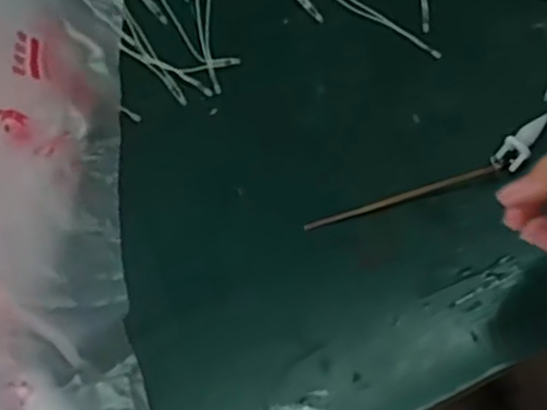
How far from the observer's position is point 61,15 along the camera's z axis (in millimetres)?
467

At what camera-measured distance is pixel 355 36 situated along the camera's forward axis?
0.45 m

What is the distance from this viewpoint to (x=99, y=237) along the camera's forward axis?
1.317 feet

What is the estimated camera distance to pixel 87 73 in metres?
0.45

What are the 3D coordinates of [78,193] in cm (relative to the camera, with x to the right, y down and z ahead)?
(-9.6, -0.8, 41.8)

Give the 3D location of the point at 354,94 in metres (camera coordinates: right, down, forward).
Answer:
(0.046, -0.063, 0.436)

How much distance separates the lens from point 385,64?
0.44 metres

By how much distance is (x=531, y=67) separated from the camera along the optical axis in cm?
41.7

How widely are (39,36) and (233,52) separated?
10.4 centimetres

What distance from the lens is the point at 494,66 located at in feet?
1.38

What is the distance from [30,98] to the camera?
41.7cm

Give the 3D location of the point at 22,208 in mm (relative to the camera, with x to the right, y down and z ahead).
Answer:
(-115, 0, 394)

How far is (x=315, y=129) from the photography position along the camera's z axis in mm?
432

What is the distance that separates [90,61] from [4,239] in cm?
12.9
